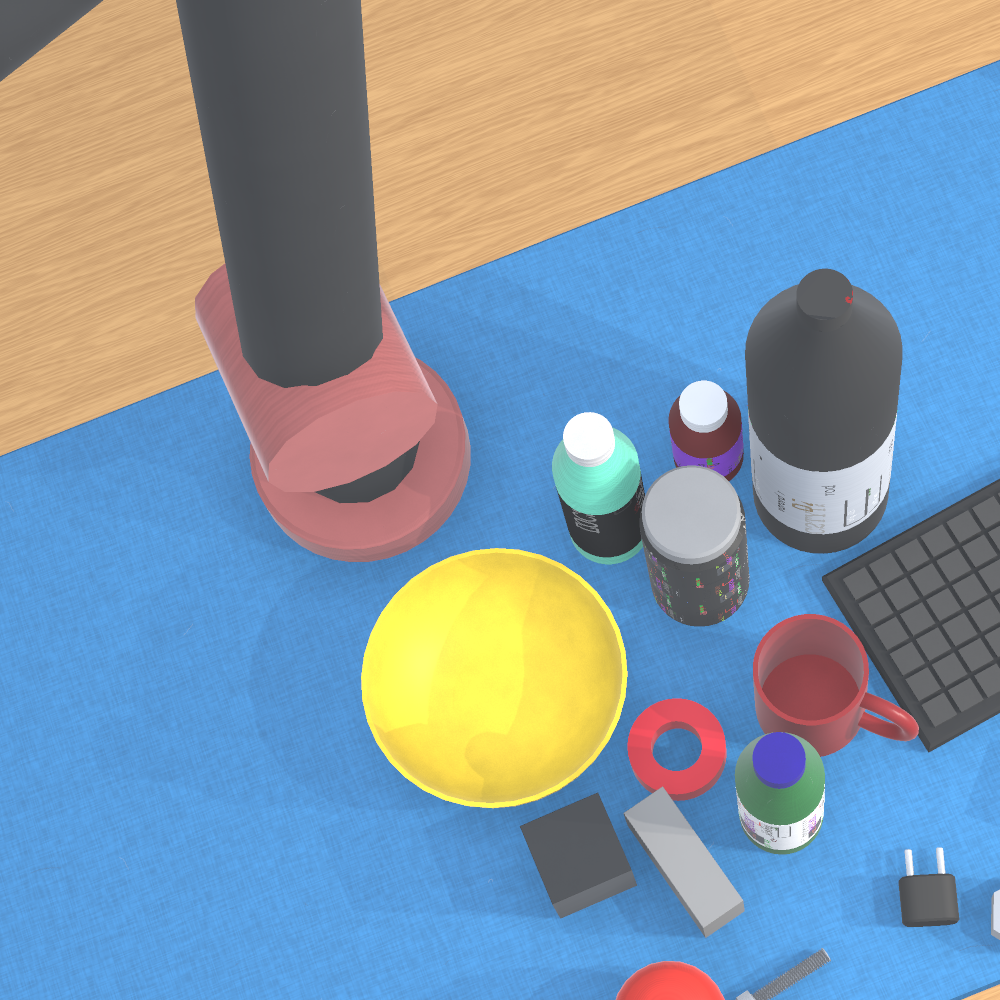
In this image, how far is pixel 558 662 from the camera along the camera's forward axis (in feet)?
5.064

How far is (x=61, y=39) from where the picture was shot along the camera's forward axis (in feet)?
9.340

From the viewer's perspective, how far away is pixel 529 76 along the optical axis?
2.756 meters

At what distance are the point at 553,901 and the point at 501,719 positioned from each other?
0.459 feet

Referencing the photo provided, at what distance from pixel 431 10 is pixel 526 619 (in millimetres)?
1412

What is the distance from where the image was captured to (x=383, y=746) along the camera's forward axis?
1484mm

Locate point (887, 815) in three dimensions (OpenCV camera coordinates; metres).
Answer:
(0.241, 0.196, 1.492)

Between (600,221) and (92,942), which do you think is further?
(600,221)

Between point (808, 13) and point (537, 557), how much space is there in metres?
1.401

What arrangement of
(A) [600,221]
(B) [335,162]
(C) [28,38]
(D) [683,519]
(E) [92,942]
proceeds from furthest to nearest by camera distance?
1. (A) [600,221]
2. (E) [92,942]
3. (D) [683,519]
4. (B) [335,162]
5. (C) [28,38]

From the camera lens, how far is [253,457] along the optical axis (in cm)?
158.5

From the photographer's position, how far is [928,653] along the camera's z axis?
4.939ft

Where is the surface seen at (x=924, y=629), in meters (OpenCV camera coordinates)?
(0.267, 0.082, 1.511)

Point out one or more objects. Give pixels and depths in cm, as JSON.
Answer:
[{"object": "mug", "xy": [820, 686], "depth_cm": 152.0}, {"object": "bottle", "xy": [822, 411], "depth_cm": 132.9}]

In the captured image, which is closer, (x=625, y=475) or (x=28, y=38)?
(x=28, y=38)

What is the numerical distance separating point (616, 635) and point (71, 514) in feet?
1.291

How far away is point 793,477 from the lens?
1.429 meters

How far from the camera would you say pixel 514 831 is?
1516mm
